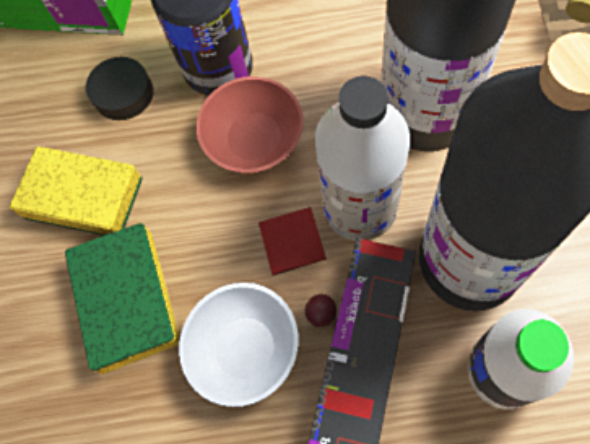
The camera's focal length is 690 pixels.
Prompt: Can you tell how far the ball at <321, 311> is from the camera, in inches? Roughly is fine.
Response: Looks like 21 in.

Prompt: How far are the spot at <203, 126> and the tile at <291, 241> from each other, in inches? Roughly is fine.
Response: My estimate is 5 in.

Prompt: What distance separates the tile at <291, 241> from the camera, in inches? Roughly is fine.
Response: Maybe 23 in.

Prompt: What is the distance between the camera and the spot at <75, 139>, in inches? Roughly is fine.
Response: Estimated at 25 in.

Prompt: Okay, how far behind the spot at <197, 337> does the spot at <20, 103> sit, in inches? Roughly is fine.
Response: The spot at <20, 103> is farther by 4 in.

